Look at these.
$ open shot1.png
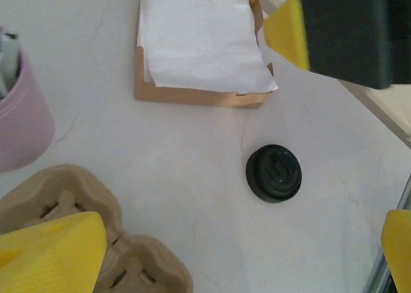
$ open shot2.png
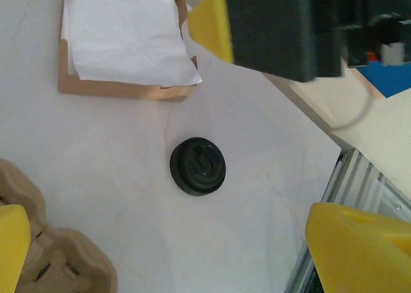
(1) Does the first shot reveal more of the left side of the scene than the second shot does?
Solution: yes
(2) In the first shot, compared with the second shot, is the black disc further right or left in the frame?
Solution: right
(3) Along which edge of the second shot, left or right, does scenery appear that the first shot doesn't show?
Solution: right
